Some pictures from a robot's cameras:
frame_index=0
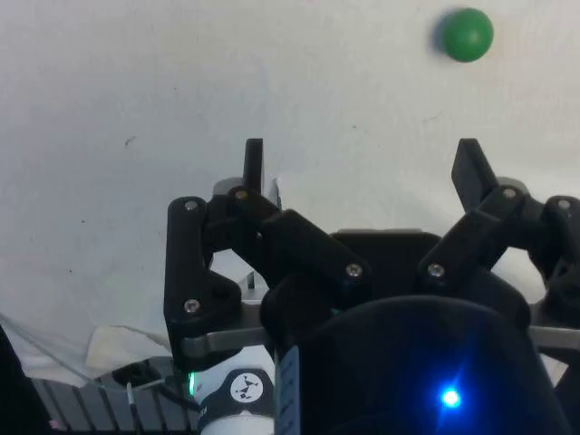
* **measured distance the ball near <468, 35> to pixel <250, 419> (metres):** 0.44
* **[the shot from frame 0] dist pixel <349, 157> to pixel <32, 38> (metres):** 0.31
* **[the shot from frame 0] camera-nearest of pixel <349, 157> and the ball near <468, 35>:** ball near <468, 35>
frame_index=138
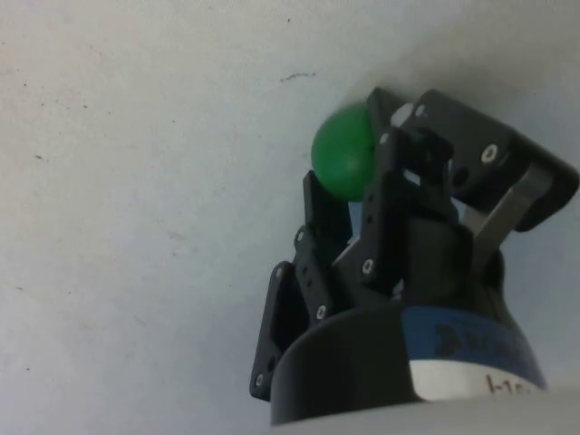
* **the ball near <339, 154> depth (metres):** 0.24
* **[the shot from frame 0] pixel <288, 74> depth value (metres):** 0.51
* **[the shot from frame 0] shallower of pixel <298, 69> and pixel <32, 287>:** pixel <298, 69>
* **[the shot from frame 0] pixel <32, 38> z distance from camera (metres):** 0.49
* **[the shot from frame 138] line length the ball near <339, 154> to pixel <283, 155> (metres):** 0.05
